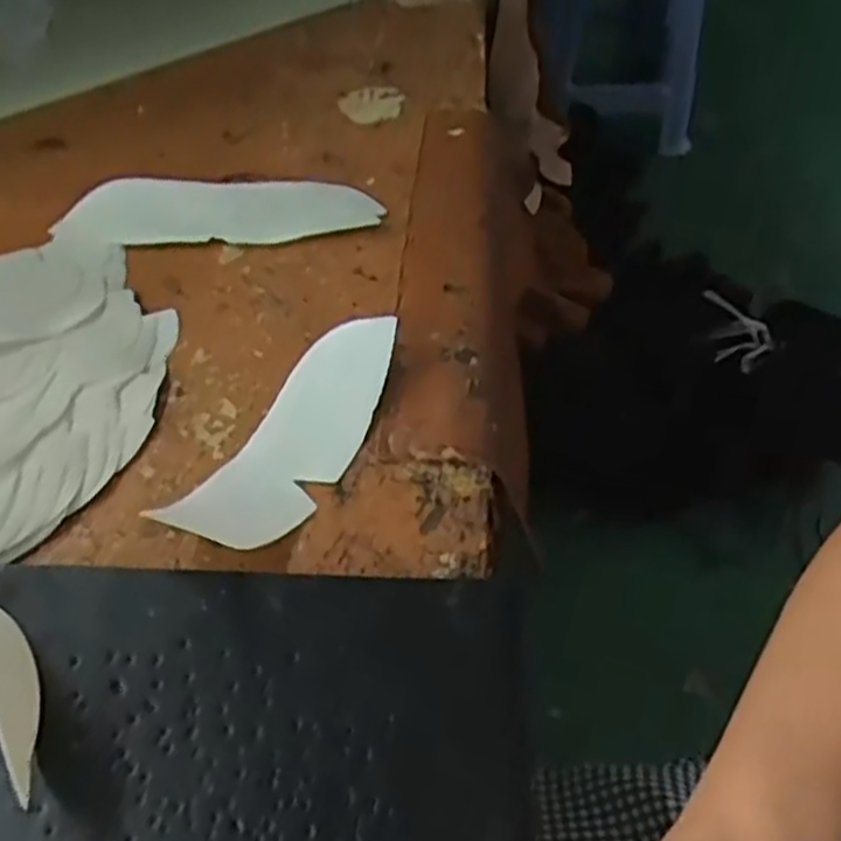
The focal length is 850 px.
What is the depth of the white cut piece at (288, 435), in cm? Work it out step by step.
Edges: (181, 529), (395, 317)
Physical size: about 15.7 cm
Size in pixels = sqrt((395 - 181)^2 + (529 - 317)^2) = 301 px
Depth = focal length * physical size / size in pixels = 850 * 15.7 / 301 = 44.3 cm
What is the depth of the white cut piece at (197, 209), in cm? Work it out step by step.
Edges: (67, 213), (386, 211)
Physical size: about 21.6 cm
Size in pixels = sqrt((386 - 67)^2 + (213 - 211)^2) = 319 px
Depth = focal length * physical size / size in pixels = 850 * 21.6 / 319 = 57.6 cm
